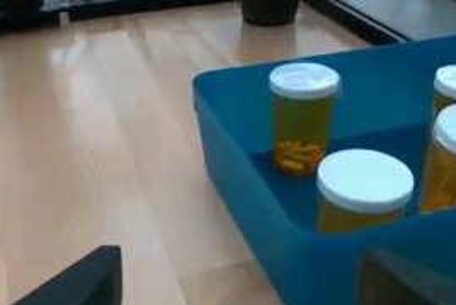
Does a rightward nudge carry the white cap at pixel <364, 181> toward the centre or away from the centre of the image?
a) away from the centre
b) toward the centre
a
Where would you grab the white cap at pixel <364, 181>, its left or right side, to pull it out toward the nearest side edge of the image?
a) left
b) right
b
